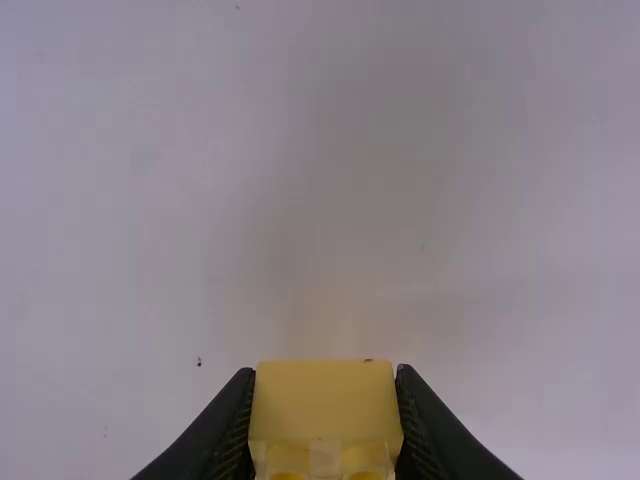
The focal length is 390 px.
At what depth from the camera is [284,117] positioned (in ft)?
0.345

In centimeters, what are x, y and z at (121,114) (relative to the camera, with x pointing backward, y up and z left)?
(-10.5, 3.5, 5.4)

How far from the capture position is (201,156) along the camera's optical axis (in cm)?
10.9

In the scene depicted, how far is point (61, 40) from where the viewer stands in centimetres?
10.0

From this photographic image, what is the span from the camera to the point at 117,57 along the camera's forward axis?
10.1 cm

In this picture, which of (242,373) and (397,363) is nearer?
(242,373)

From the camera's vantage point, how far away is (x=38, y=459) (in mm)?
147

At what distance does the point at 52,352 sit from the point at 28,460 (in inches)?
2.05

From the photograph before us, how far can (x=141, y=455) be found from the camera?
0.478 feet

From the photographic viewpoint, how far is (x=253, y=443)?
7.9 centimetres

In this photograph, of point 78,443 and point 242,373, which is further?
point 78,443

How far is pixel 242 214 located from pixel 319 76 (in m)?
0.043

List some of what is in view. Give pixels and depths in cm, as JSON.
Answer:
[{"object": "yellow block", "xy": [326, 400], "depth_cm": 8.3}]

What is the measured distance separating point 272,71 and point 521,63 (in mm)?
64

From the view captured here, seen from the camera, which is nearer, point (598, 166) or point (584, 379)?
point (598, 166)

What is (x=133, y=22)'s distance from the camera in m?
0.098

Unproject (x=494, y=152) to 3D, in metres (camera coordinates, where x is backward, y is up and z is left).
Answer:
(-0.108, 0.025, -0.048)

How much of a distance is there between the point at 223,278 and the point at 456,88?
85mm
